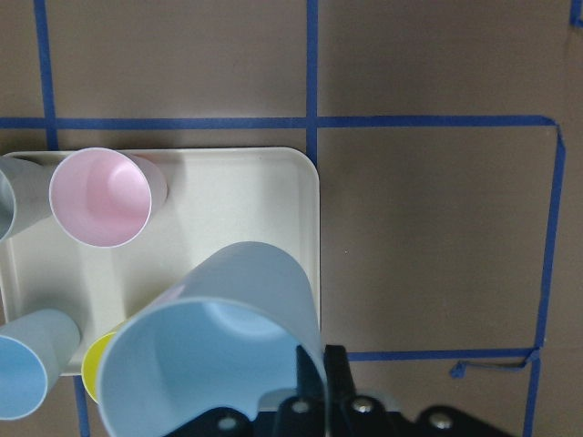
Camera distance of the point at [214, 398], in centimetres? 17.4
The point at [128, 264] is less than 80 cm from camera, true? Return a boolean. true
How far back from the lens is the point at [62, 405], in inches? 17.6
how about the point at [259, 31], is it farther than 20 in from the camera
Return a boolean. false
